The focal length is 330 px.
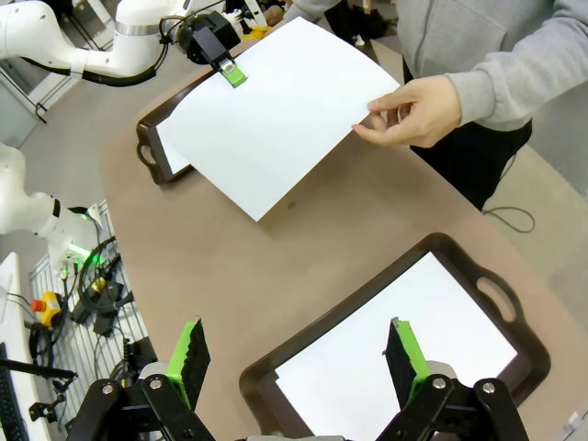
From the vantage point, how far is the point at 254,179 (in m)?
0.436

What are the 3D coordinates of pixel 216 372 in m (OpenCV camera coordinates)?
(-0.131, 0.232, 0.495)

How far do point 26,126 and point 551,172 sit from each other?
5210 millimetres

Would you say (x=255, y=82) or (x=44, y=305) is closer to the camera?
(x=255, y=82)

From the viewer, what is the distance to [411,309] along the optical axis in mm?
458

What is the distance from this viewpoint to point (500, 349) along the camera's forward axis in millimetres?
394

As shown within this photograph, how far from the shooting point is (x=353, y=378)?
0.437 meters

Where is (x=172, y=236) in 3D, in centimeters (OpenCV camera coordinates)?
(-25.1, 1.3, 63.6)

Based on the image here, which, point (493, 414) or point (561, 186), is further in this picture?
point (561, 186)

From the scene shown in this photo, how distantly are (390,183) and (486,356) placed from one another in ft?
1.081

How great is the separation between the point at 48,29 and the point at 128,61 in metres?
0.189

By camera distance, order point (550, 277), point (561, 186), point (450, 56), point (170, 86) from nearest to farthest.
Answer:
point (450, 56), point (550, 277), point (561, 186), point (170, 86)

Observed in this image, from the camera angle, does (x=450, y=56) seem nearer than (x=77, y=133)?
Yes

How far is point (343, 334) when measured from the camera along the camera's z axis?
0.468 meters

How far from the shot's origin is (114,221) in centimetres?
70.3

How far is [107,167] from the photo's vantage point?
2.627ft

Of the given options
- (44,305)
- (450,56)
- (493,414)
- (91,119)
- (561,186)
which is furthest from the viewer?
(91,119)

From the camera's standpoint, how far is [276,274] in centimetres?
54.4

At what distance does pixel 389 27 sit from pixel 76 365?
107.09 inches

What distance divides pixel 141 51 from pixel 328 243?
0.497m

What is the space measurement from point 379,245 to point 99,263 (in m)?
0.769

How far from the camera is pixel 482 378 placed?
384 mm

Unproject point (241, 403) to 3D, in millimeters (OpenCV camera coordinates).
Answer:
(-87, 270, 463)
